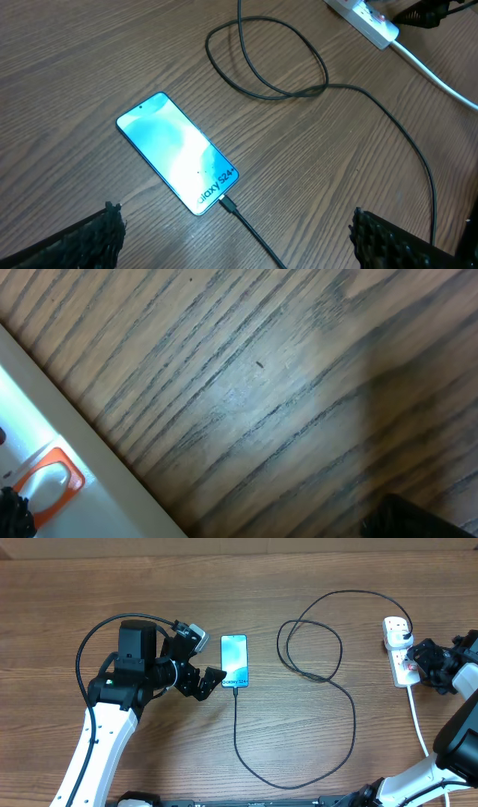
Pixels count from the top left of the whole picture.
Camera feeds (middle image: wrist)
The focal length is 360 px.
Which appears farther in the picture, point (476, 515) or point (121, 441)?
point (121, 441)

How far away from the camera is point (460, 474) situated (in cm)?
10.0

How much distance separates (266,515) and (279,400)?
0.036 metres

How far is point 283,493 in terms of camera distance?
0.111 m

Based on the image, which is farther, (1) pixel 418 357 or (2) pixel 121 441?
(2) pixel 121 441

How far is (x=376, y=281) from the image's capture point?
0.101 meters

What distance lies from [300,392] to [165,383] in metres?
0.044

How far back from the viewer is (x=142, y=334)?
11.8 cm

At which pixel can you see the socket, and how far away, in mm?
(13, 432), 106 mm

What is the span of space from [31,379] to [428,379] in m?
0.125

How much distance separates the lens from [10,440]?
105mm

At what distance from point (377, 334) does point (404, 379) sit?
1.4 centimetres

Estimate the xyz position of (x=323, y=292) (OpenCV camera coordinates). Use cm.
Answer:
(2.5, -3.3, 10.5)

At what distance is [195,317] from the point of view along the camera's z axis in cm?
11.4

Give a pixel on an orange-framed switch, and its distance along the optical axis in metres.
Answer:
(47, 484), 0.103 metres

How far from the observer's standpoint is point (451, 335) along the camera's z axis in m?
0.098

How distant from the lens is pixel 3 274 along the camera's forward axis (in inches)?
5.16

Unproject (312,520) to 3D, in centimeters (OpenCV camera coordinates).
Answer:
(2.1, 3.5, 10.9)
